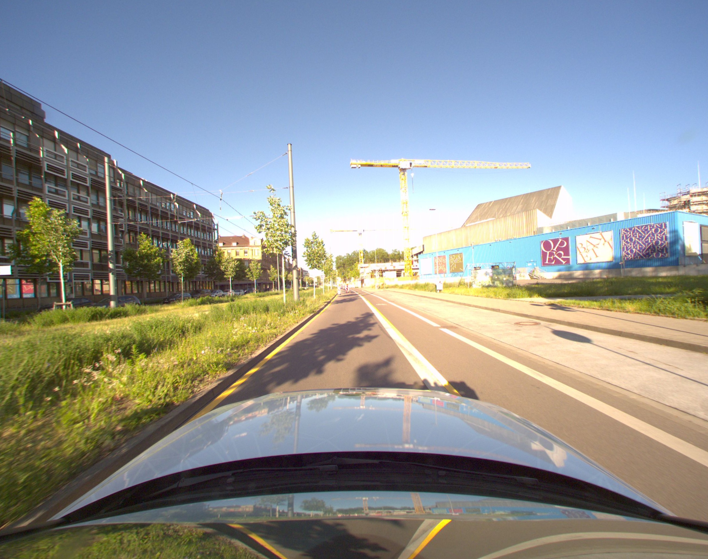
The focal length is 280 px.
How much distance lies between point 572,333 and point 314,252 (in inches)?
790

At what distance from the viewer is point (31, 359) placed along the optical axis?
415cm

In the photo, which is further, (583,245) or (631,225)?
(583,245)

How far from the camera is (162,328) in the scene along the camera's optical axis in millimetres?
7561

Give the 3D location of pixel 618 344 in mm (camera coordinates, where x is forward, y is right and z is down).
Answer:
(6172, 5818, 1421)

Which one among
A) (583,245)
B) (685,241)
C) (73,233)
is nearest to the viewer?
(73,233)

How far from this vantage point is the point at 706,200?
63.9 meters

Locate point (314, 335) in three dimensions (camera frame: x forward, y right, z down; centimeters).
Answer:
(822, -117, 164)

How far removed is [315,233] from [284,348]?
19.7 metres

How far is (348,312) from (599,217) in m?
52.5

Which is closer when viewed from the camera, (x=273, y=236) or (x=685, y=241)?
(x=273, y=236)

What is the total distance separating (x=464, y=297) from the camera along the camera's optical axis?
66.0 feet

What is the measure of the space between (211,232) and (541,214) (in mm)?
81745

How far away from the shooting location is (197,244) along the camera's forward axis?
61728 mm

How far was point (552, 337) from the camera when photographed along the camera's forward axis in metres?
7.21

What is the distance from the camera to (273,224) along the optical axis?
1325 centimetres

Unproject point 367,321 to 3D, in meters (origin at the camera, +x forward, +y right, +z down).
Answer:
(11.34, 0.54, 1.68)

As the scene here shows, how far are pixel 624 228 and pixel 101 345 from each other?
54.3 m

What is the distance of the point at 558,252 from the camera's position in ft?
152

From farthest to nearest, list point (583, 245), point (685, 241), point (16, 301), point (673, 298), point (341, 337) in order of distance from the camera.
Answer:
point (583, 245) > point (685, 241) > point (16, 301) > point (673, 298) > point (341, 337)

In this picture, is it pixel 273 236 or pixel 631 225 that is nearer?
pixel 273 236

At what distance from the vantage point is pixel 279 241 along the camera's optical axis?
45.8ft

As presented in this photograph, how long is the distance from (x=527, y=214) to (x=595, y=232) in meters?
31.0
